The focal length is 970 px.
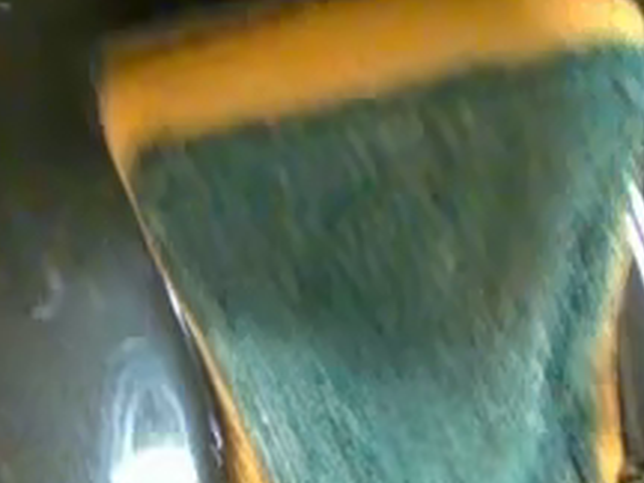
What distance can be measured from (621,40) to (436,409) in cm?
4.2

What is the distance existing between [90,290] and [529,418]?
0.056 metres

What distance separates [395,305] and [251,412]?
0.063 feet

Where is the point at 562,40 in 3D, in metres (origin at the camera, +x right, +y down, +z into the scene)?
(0.021, -0.018, 0.086)

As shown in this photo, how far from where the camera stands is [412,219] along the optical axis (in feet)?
0.301

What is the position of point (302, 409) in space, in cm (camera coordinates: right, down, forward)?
(-0.2, 1.7, 10.1)

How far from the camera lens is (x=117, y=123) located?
9.3cm

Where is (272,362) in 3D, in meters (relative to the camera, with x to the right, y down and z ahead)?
(-0.005, 0.012, 0.098)

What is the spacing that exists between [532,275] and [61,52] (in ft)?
0.193

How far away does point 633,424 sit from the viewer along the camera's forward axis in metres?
0.142

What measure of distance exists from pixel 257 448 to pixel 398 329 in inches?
0.81

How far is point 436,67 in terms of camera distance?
8.6 cm

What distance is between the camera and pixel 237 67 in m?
0.091

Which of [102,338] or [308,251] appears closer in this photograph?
[308,251]

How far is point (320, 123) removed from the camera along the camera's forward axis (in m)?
0.087

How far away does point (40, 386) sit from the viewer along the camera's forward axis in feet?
0.421

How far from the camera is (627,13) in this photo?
0.089m

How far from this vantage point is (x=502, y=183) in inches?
3.58

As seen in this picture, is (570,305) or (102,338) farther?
(102,338)
